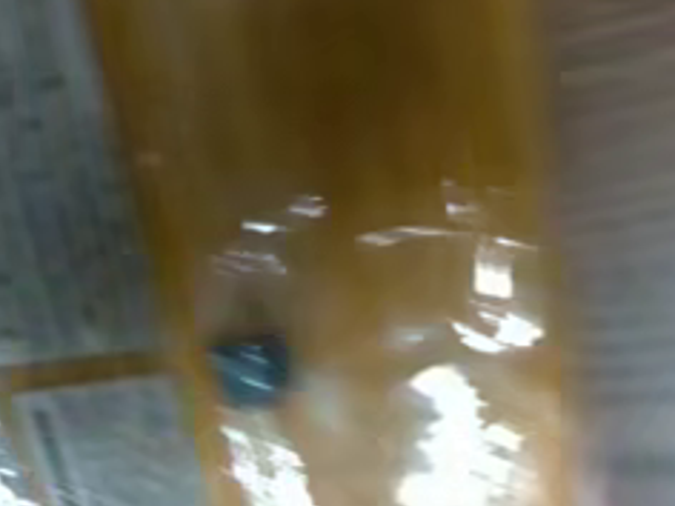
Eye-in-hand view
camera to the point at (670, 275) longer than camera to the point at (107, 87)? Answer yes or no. Yes
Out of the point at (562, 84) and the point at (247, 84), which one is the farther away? The point at (562, 84) is more distant.
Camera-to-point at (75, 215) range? Around 9.9 cm.
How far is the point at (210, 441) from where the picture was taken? The camera is 11.0 cm from the point at (210, 441).
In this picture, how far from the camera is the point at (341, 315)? About 10.5 cm.
